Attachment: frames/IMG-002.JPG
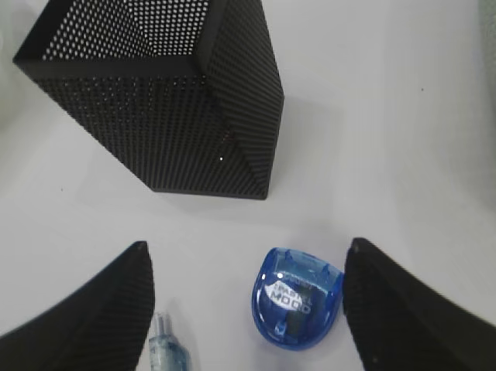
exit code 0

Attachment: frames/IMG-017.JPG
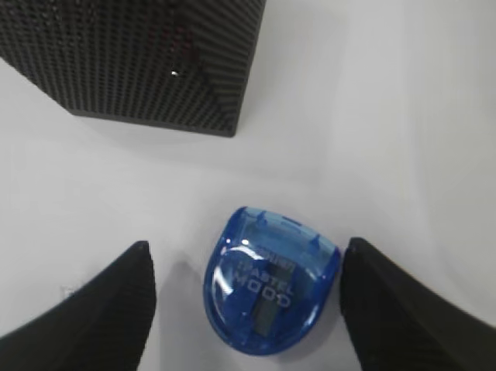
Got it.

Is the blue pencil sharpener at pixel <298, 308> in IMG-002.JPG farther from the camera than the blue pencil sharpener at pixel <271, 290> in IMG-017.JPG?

Yes.

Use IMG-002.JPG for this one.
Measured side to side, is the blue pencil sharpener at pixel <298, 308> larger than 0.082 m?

No.

